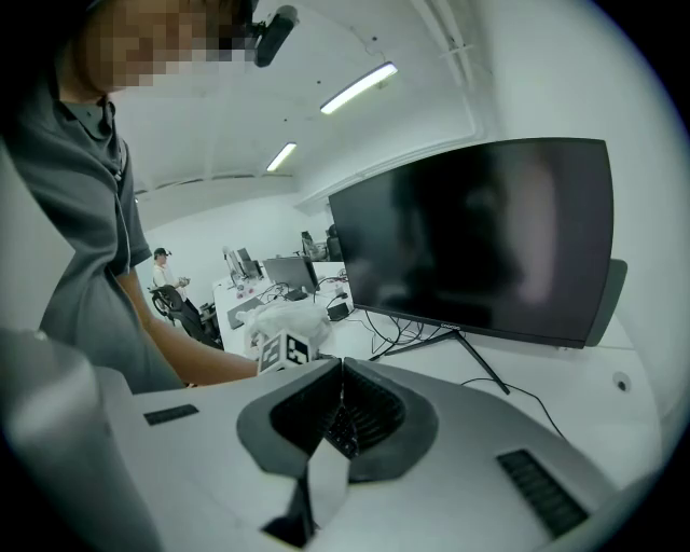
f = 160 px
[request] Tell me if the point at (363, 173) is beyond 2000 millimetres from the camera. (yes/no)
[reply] yes
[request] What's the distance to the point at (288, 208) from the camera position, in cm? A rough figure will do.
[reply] The distance between the lens and the point at (288, 208) is 440 centimetres.
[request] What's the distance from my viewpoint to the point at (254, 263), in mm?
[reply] The camera is separated from the point at (254, 263) by 1775 millimetres.
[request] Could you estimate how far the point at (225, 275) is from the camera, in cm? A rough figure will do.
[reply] The point at (225, 275) sits 333 centimetres from the camera.
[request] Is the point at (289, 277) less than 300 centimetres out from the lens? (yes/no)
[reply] yes
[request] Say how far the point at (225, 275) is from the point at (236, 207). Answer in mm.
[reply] The segment joining the point at (225, 275) and the point at (236, 207) has a length of 1727 millimetres.
